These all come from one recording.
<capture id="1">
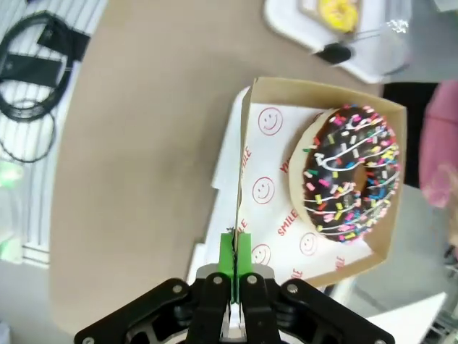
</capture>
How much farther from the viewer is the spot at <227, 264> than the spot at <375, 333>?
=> 0.051 metres
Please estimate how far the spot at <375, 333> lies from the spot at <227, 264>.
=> 0.072 metres
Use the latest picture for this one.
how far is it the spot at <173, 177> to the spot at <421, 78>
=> 2.529 metres
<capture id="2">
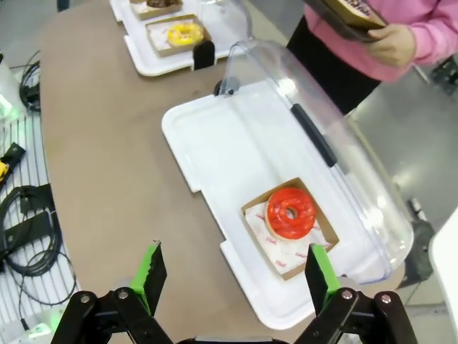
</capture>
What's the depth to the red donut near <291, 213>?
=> 0.458 metres
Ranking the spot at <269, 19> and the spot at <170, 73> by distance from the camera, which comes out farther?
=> The spot at <269, 19>
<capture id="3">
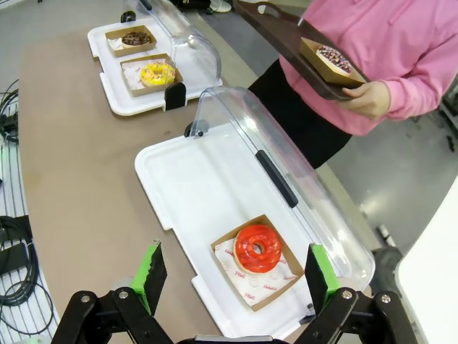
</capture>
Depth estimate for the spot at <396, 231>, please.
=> 1.798 metres
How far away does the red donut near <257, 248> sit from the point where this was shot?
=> 0.479 metres
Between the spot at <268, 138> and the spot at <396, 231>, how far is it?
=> 1.983 metres
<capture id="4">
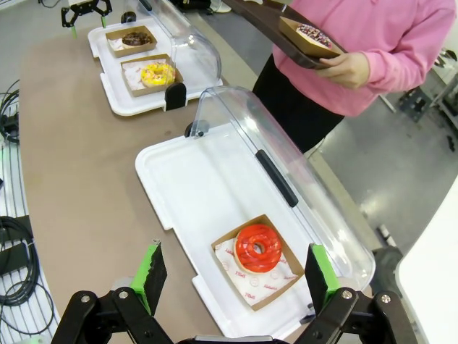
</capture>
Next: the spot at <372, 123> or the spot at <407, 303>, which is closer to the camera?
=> The spot at <407, 303>
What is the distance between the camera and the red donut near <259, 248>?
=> 0.471 metres
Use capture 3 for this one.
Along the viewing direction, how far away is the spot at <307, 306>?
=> 0.432 metres
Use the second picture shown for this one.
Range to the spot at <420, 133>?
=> 1.944 metres
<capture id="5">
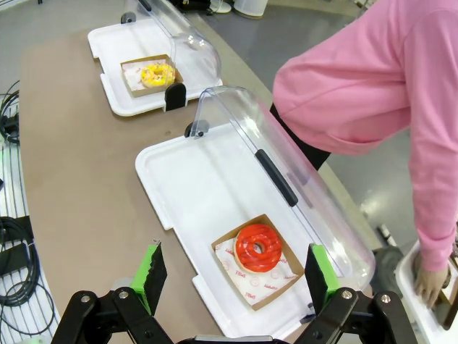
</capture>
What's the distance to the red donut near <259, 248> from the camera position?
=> 0.471 metres
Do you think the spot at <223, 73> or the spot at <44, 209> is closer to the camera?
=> The spot at <44, 209>
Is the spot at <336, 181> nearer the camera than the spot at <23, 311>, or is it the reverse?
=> The spot at <23, 311>
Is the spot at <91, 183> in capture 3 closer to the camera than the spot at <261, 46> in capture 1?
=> No
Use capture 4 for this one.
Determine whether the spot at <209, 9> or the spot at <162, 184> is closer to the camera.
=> The spot at <162, 184>
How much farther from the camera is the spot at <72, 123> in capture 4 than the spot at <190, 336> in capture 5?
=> 0.164 metres
